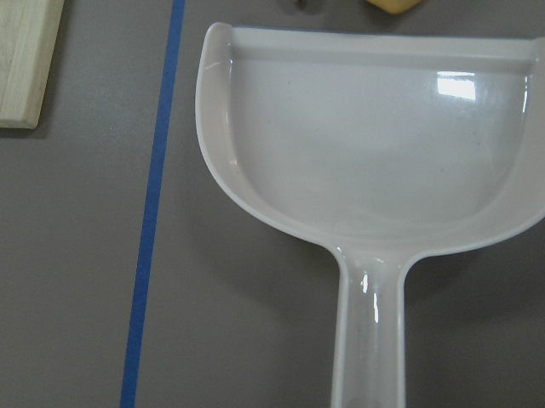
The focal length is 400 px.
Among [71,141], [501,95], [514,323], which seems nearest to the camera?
[514,323]

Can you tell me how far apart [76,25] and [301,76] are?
18.8cm

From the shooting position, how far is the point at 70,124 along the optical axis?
0.299 meters

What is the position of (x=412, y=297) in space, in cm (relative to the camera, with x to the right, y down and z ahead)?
(8.7, 5.7, 24.7)

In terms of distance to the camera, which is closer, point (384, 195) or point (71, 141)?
point (384, 195)

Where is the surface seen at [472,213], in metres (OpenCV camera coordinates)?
(0.127, 0.005, 0.252)

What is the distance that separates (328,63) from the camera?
0.925ft

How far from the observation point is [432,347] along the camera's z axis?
0.791ft

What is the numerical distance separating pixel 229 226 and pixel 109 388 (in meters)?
0.132

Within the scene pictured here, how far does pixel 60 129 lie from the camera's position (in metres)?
0.299

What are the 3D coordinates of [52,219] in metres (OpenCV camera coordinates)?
(-0.160, 0.010, 0.286)

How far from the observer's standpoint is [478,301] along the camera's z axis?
0.796 feet

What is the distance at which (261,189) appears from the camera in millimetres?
271

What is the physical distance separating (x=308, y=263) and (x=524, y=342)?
137 mm

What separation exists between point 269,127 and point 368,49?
89 mm

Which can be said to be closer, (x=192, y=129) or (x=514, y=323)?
(x=514, y=323)

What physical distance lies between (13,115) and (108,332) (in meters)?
0.173

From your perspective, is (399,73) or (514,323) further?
(399,73)

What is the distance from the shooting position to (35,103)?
297mm

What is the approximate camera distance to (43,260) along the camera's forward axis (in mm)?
281

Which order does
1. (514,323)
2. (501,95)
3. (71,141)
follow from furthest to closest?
(71,141) → (501,95) → (514,323)

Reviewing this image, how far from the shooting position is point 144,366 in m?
0.260

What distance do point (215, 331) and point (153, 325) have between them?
0.138 ft
